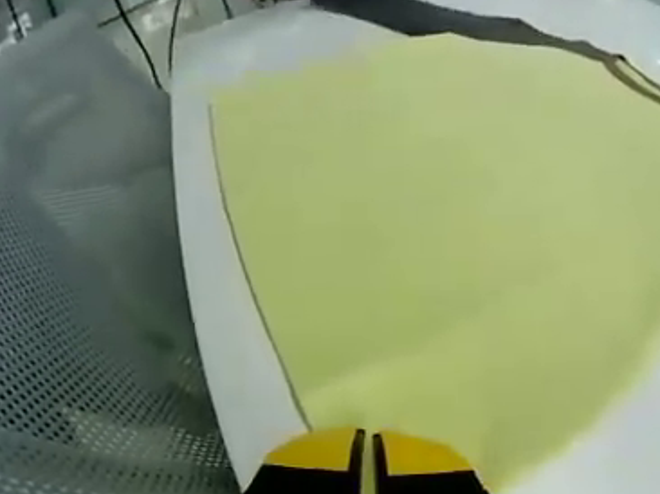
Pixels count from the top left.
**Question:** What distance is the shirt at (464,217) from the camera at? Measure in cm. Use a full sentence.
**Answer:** Looking through the camera, the shirt at (464,217) is about 19.1 centimetres away.

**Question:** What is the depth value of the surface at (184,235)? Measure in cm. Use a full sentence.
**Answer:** The image puts the surface at (184,235) at a depth of 22.3 centimetres.

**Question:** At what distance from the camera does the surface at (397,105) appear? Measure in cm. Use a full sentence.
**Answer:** The surface at (397,105) is at a depth of 27.5 centimetres.

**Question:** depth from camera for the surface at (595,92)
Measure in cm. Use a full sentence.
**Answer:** The camera is separated from the surface at (595,92) by 25.8 centimetres.

